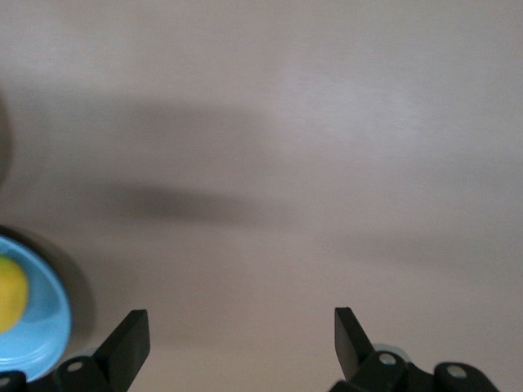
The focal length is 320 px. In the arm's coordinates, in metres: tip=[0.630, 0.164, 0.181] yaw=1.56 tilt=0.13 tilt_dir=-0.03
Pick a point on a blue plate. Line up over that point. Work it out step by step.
Blue plate: at (47, 327)
Spot straight below the gripper: (252, 209)
Gap right in the image ≈ -0.241 m
Gap up in the image ≈ -0.136 m
Image right, in the arm's axes = (cos(yaw), sin(yaw)) = (cos(1.56), sin(1.56)) = (0.011, 1.000)
Image up, in the arm's axes = (-sin(yaw), cos(yaw)) = (-1.000, 0.011)
Move = gap right × image right + gap up × image up = -0.241 × (0.011, 1.000) + (-0.136) × (-1.000, 0.011) = (0.133, -0.242) m
Goal = tip + move = (0.630, 0.164) + (0.133, -0.242) = (0.763, -0.078) m
Length of the move = √(0.133² + (-0.242)²) = 0.276 m
Lined up before the move (within 0.02 m)? 0.276 ≥ 0.02, so no
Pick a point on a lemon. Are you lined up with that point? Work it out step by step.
Lemon: at (10, 292)
Spot straight below the gripper: (252, 209)
Gap right in the image ≈ -0.248 m
Gap up in the image ≈ -0.074 m
Image right, in the arm's axes = (cos(yaw), sin(yaw)) = (cos(1.56), sin(1.56)) = (0.011, 1.000)
Image up, in the arm's axes = (-sin(yaw), cos(yaw)) = (-1.000, 0.011)
Move = gap right × image right + gap up × image up = -0.248 × (0.011, 1.000) + (-0.074) × (-1.000, 0.011) = (0.071, -0.249) m
Goal = tip + move = (0.630, 0.164) + (0.071, -0.249) = (0.701, -0.085) m
Length of the move = √(0.071² + (-0.249)²) = 0.259 m
Lined up (within 0.02 m)? 0.259 ≥ 0.02, so no
